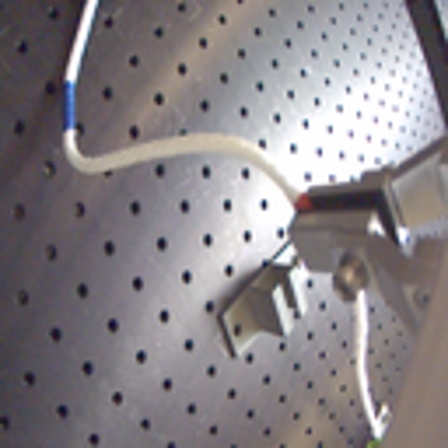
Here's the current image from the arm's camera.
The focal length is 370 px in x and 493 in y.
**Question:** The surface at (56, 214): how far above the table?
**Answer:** 0.0 cm

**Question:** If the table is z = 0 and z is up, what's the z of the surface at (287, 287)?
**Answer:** 2.2 cm

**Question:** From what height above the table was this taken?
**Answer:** 20.9 cm

